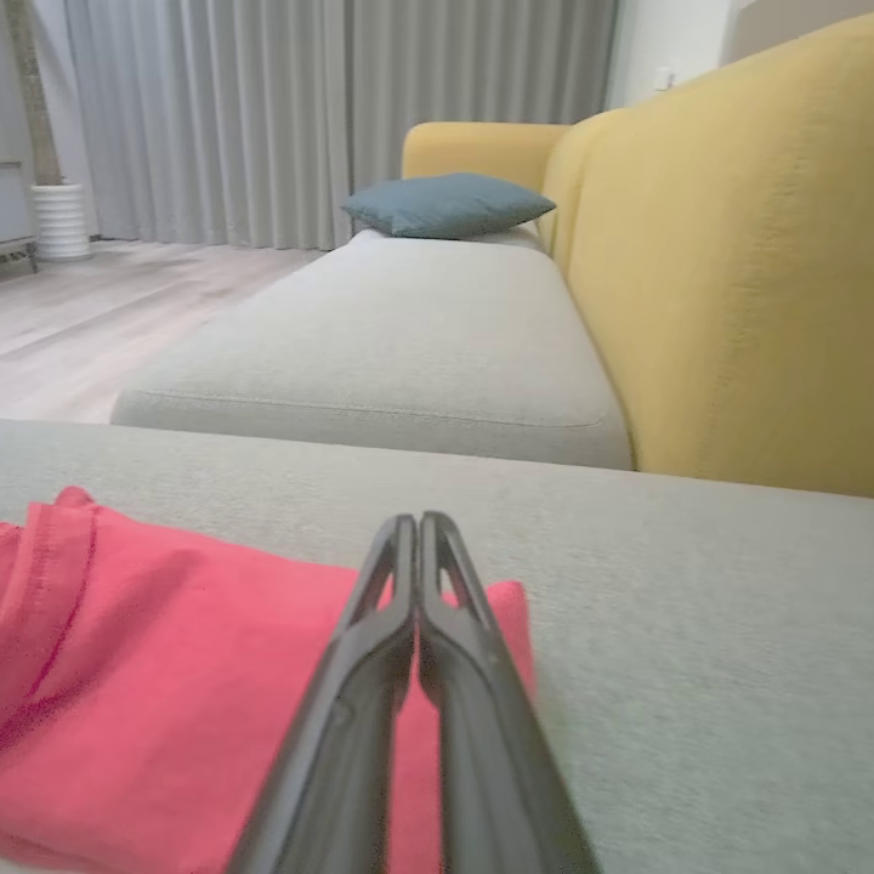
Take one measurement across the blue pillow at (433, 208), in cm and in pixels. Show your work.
Physical size: about 53.2 cm
Edge pixels: (353, 217), (544, 196)
Size in the image = sqrt((544 - 353)^2 + (217 - 196)^2) = 192 px
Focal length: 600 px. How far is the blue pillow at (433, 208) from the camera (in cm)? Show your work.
Depth = focal length * physical size / size in the image = 600 * 53.2 / 192 = 166.2 cm
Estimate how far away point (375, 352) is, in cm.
65.7
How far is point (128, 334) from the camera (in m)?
1.946
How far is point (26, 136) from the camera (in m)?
3.080
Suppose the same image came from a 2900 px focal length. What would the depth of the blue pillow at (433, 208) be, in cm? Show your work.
Depth = focal length * physical size / size in the image = 2900 * 53.2 / 192 = 803.5 cm
